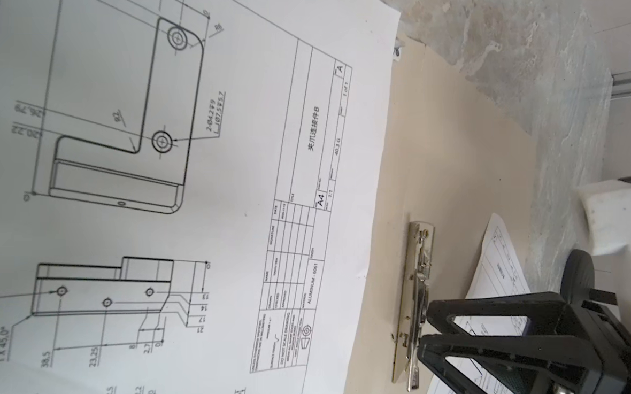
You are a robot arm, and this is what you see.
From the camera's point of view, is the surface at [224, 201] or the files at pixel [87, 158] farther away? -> surface at [224, 201]
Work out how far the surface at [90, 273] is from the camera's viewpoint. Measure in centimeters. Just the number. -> 11.3
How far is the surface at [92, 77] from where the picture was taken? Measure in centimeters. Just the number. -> 11.3
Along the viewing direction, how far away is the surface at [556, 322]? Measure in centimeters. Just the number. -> 21.1
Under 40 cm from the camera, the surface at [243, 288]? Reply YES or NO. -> YES
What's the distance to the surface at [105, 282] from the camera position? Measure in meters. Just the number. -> 0.116
